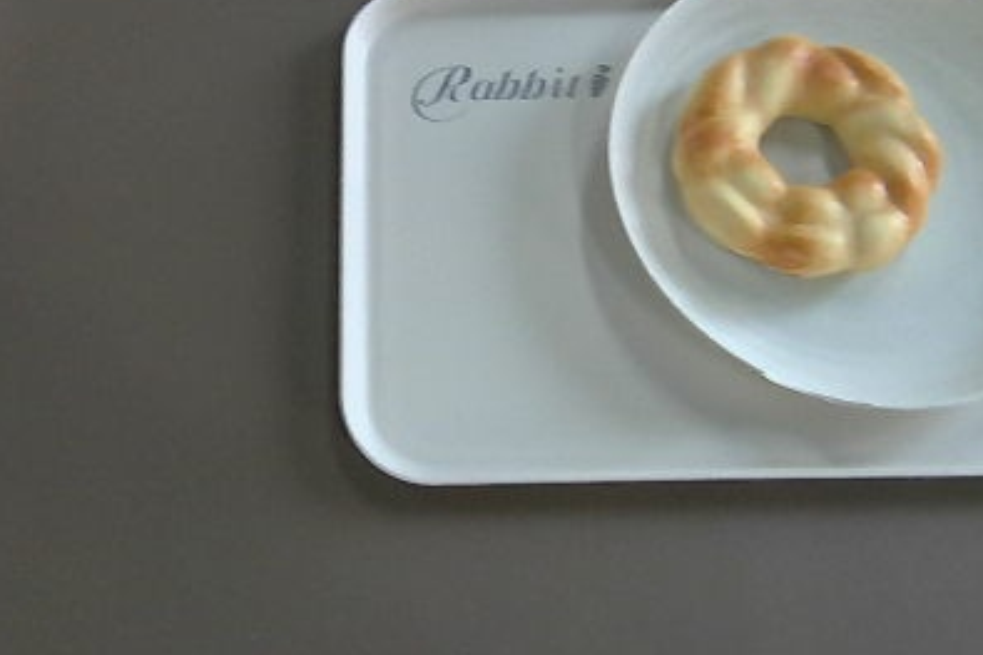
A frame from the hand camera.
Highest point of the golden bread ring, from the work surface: 28 millimeters
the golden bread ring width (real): 99 millimeters
